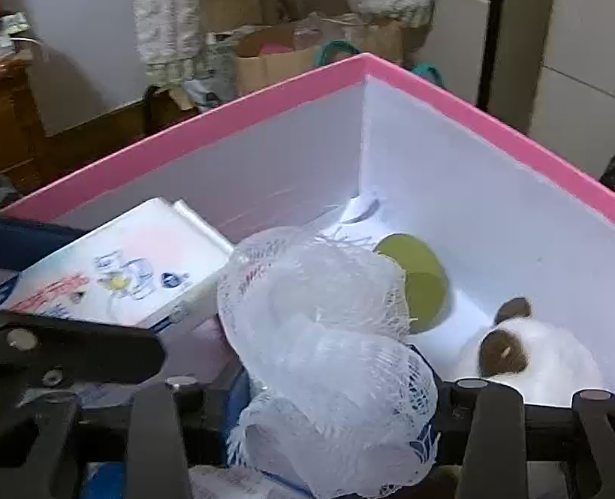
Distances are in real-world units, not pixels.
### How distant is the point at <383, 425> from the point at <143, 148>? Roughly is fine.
0.17 metres

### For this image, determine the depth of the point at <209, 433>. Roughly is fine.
0.10 metres

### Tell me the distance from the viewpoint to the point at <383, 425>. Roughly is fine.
0.10 metres

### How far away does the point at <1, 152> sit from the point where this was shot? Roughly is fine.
1.00 metres

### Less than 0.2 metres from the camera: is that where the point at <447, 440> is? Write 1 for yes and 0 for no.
1

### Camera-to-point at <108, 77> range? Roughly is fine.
1.43 metres

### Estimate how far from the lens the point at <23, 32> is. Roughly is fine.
1.01 metres

